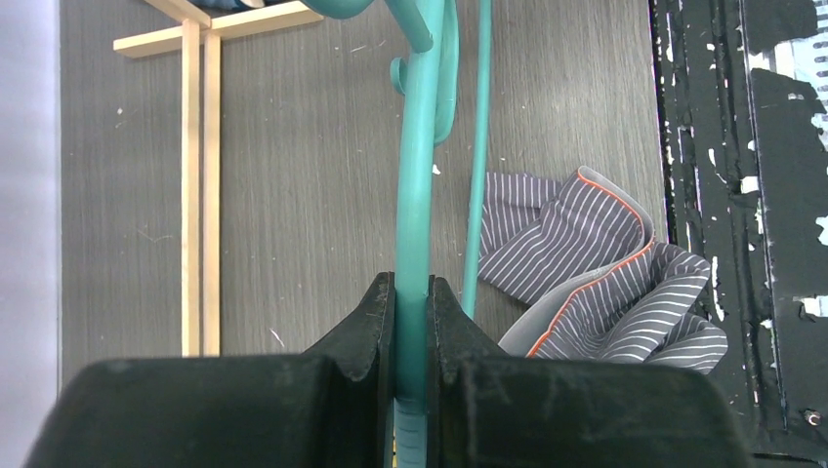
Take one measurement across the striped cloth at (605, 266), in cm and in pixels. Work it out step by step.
Physical size ~ 16.8 cm
Endpoints: (481, 254), (708, 276)
Size in pixels = sqrt((708 - 481)**2 + (276 - 254)**2) = 228 px
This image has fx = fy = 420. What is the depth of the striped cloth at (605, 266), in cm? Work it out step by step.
Depth = focal length * physical size / size in pixels = 420 * 16.8 / 228 = 30.9 cm
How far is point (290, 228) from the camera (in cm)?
44.7
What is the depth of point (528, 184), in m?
0.37
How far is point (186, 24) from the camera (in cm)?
43.9
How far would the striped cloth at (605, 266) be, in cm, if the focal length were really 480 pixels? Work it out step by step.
Depth = focal length * physical size / size in pixels = 480 * 16.8 / 228 = 35.4 cm
